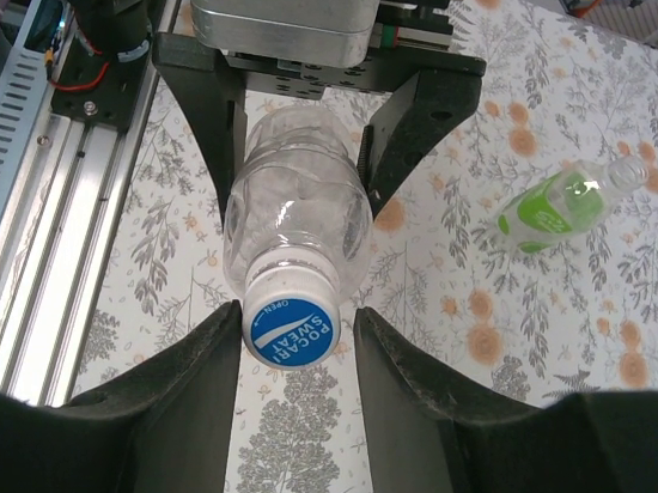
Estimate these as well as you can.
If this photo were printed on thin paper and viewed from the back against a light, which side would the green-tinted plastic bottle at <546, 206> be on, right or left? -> left
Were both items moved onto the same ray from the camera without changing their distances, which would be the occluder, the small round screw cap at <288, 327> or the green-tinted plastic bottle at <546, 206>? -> the small round screw cap
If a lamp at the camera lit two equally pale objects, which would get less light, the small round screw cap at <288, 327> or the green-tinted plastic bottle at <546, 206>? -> the green-tinted plastic bottle
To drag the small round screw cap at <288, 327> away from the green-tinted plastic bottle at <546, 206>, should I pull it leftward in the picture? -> yes
